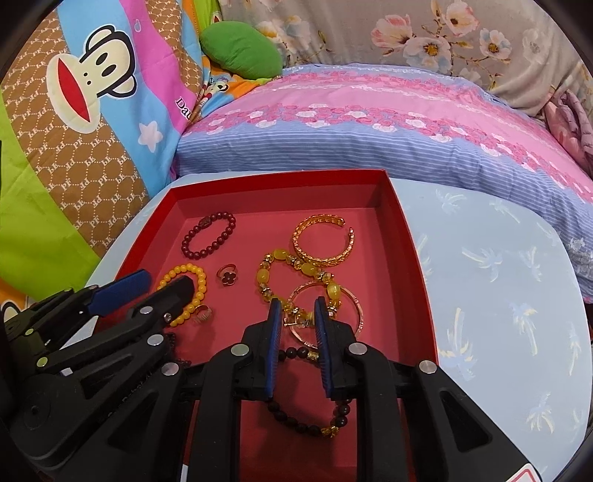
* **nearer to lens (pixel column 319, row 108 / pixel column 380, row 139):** Pixel column 380, row 139
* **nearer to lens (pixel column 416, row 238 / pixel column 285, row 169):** Pixel column 416, row 238
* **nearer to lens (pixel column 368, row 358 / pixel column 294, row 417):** Pixel column 368, row 358
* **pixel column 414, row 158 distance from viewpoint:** 27.3 cm
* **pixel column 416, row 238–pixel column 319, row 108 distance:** 32.0 cm
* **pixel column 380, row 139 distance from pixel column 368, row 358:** 29.9 cm
